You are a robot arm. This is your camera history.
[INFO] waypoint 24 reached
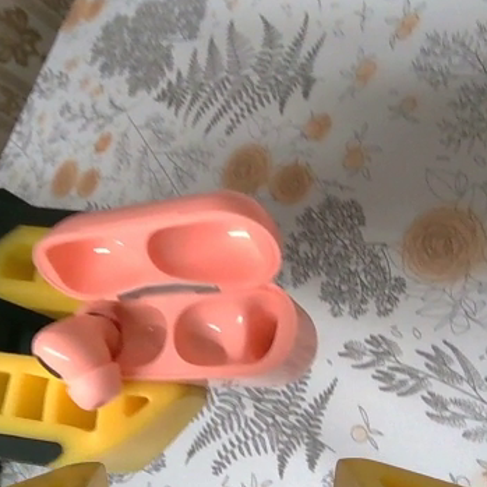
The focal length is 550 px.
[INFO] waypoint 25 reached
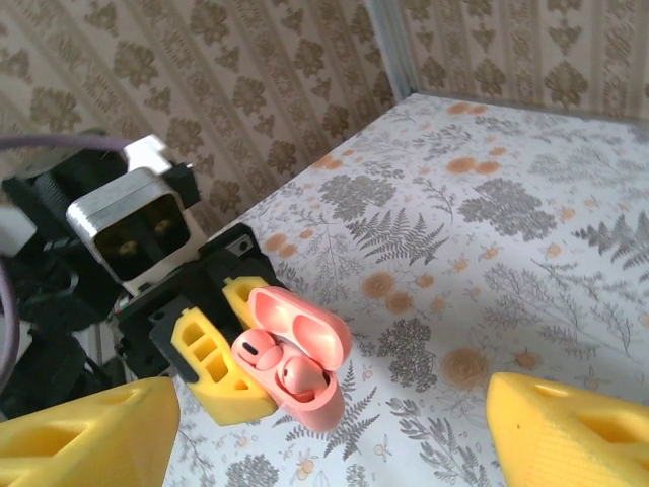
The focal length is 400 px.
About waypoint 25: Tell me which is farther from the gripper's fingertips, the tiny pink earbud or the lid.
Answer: lid
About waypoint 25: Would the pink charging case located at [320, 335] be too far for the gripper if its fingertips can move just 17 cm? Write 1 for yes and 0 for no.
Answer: 0
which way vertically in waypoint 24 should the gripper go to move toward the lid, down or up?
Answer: up
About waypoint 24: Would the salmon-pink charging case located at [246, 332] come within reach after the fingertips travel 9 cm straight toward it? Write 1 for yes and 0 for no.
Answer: 1
